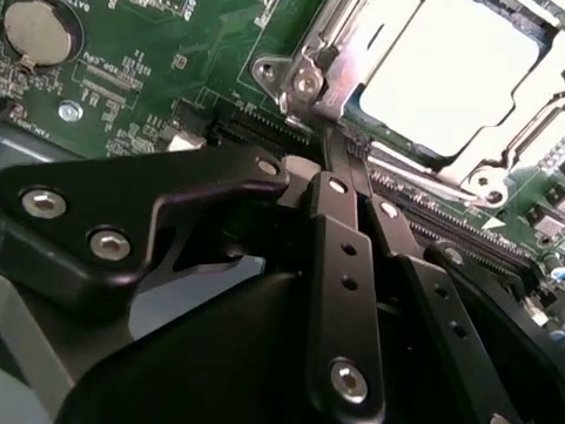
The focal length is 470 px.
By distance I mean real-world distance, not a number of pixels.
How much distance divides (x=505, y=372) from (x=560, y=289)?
0.391 feet

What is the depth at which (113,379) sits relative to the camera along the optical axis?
60 millimetres

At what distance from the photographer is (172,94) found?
0.154m

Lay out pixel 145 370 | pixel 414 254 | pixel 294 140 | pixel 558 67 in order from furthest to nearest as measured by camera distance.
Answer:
pixel 294 140 → pixel 558 67 → pixel 414 254 → pixel 145 370

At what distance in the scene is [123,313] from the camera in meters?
0.073

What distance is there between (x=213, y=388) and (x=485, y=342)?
6.6cm

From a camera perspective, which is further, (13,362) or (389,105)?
(389,105)

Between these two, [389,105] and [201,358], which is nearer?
[201,358]

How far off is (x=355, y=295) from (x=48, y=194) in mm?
53

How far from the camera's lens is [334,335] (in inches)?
2.77

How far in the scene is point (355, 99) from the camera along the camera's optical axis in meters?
0.145

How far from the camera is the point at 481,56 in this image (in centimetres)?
13.0

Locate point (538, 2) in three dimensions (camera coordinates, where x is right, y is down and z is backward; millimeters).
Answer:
(73, -60, -126)

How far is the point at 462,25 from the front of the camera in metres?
0.125

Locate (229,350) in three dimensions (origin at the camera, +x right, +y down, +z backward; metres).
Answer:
(-0.008, 0.020, -0.071)

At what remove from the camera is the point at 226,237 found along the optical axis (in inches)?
4.19

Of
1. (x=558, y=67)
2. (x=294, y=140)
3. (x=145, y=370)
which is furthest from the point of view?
(x=294, y=140)

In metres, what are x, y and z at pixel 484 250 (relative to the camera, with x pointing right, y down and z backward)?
(0.078, 0.015, -0.178)

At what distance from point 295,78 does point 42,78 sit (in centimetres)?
8.5

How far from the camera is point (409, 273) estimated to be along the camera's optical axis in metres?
0.096

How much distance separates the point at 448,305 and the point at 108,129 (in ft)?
0.418

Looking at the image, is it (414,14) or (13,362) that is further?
(414,14)

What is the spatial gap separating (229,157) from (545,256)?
14.3 centimetres
